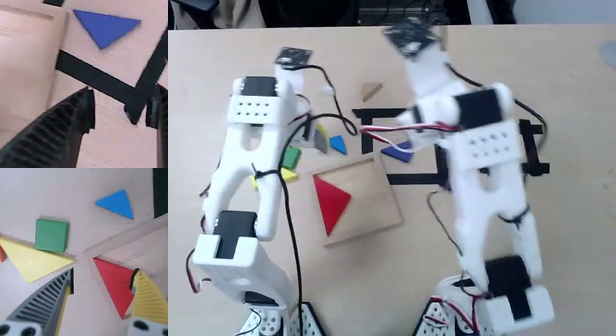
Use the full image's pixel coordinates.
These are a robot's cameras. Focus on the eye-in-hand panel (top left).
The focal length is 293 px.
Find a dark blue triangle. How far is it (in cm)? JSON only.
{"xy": [104, 26], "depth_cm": 27.8}
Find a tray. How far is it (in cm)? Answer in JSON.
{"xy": [17, 53], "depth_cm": 27.7}
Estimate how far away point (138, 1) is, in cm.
28.8
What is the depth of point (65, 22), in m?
0.280
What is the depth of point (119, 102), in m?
0.290
